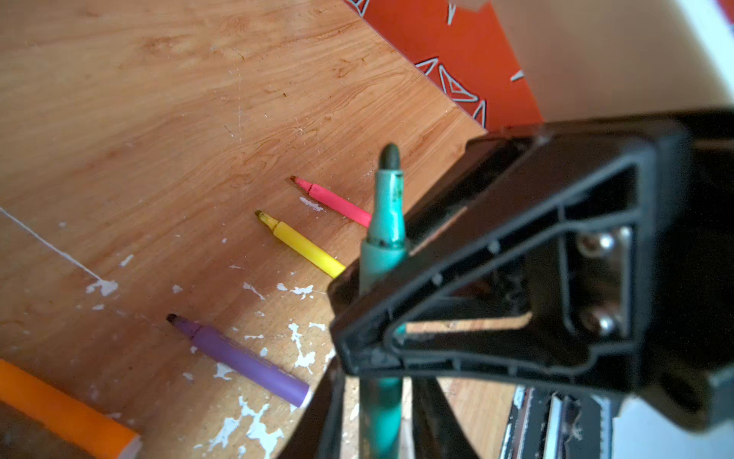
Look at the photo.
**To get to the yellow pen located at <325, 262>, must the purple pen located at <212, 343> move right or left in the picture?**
Right

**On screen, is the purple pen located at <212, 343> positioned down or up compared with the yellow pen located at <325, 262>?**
Down

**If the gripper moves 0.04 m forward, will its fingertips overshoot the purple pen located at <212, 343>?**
No

